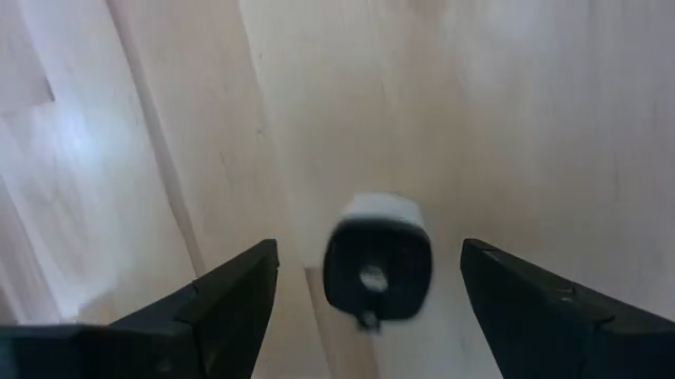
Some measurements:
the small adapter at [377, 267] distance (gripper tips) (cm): 1.5
